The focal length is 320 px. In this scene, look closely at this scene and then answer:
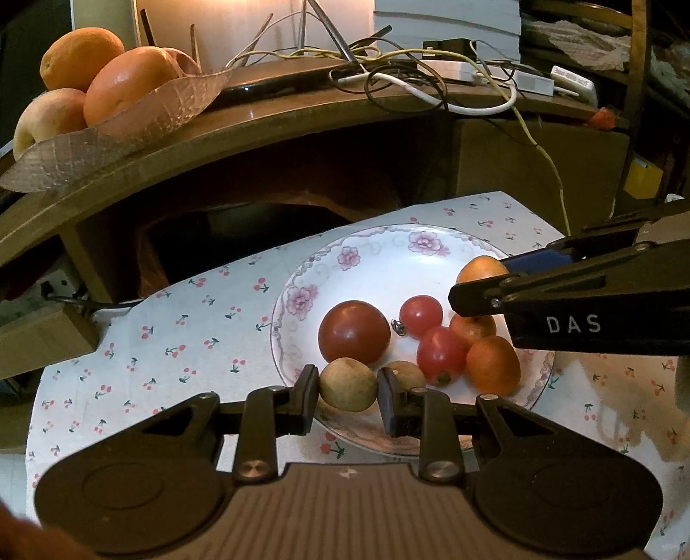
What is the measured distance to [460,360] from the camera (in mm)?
174

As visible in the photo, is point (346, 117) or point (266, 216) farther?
point (266, 216)

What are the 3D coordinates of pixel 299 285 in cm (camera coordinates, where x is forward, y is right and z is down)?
(22.9, -3.4, -0.9)

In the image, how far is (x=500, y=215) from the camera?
322 mm

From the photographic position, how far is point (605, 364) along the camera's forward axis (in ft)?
0.601

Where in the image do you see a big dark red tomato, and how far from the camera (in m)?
(354, 332), 0.182 m

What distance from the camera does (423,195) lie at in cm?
40.4

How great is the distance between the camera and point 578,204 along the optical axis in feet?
1.371

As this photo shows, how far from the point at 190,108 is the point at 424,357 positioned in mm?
253

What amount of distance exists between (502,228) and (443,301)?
5.38 inches

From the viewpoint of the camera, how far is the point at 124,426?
0.180 metres

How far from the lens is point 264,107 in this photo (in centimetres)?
24.7

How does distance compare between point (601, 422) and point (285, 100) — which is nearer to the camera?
point (601, 422)

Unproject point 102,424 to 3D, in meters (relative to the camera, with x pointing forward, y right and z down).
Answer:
(0.180, -0.189, 0.097)

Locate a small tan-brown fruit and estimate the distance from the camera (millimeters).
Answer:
(347, 384), 150 millimeters

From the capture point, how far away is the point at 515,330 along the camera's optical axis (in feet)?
0.338

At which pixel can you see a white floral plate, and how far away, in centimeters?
(388, 254), 26.1 centimeters

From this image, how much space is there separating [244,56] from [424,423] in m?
0.532

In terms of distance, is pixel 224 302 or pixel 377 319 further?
pixel 224 302

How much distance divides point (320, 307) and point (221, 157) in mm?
142
